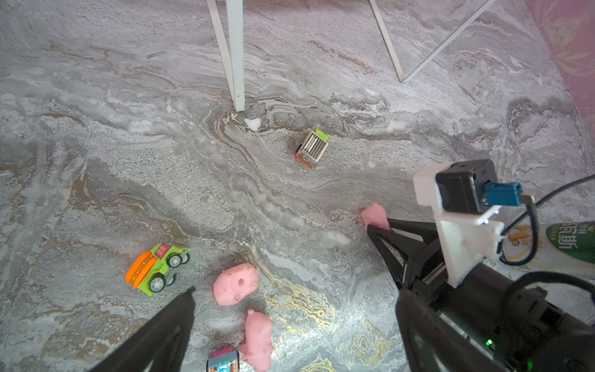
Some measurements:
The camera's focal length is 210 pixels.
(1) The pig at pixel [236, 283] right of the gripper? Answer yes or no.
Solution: No.
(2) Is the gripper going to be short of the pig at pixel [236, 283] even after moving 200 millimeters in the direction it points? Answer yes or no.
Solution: No.
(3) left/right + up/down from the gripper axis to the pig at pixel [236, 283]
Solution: Left: 58 millimeters, down: 90 millimeters.
